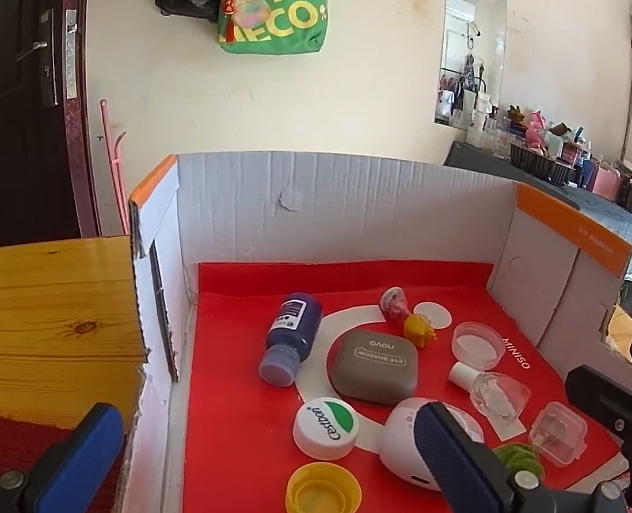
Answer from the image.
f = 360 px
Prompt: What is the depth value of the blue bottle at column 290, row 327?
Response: I'd estimate 0.193 meters.

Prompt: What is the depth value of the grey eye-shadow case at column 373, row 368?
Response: I'd estimate 0.182 meters.

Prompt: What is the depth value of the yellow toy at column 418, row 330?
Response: I'd estimate 0.223 meters.

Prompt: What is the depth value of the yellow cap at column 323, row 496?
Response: I'd estimate 0.122 meters.

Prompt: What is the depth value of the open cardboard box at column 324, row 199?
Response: I'd estimate 0.249 meters.

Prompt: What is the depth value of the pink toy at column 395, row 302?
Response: I'd estimate 0.248 meters.

